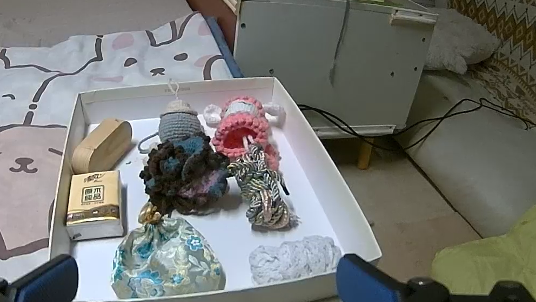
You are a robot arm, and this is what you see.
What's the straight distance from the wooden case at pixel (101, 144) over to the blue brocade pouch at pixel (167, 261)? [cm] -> My estimate is 16.5cm.
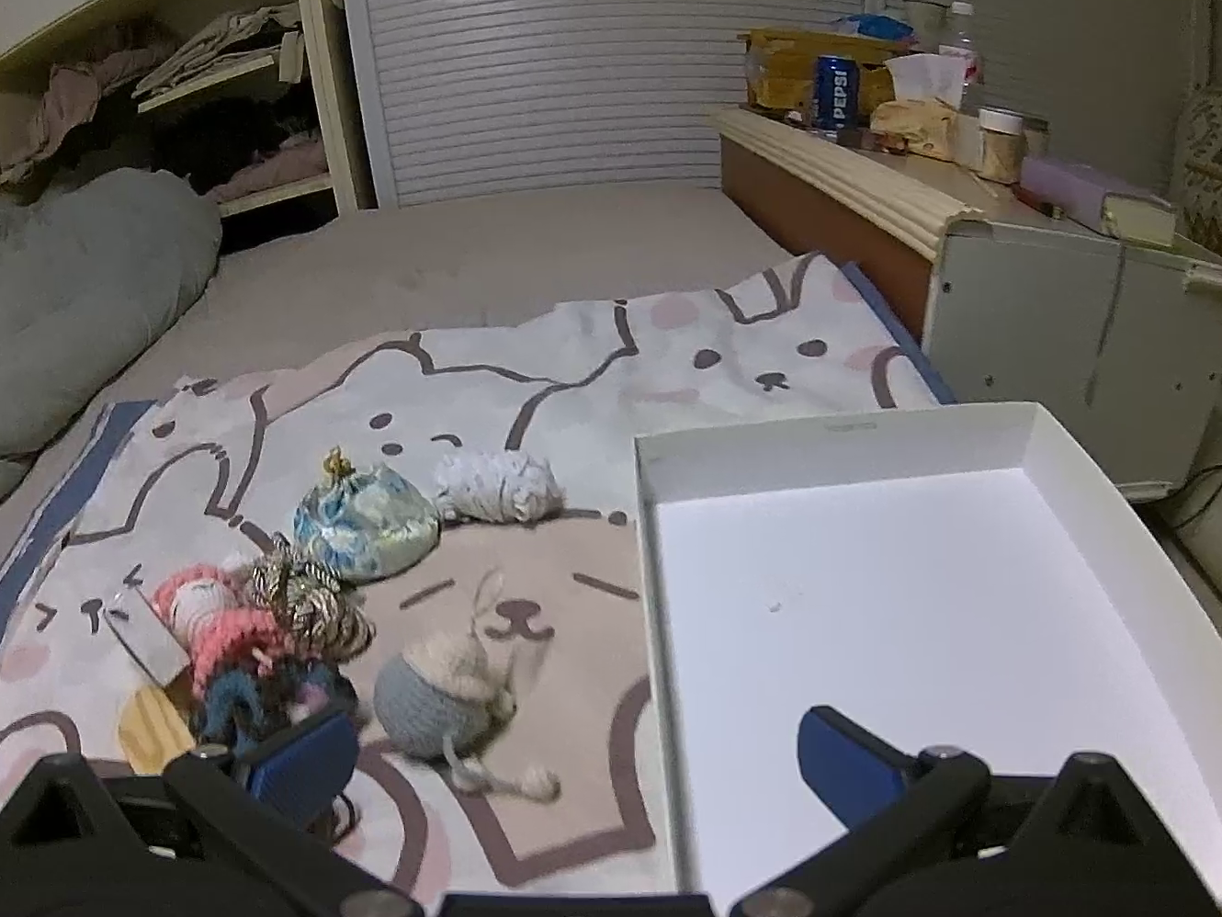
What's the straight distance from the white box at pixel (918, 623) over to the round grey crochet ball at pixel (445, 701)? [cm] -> My estimate is 23.1cm.
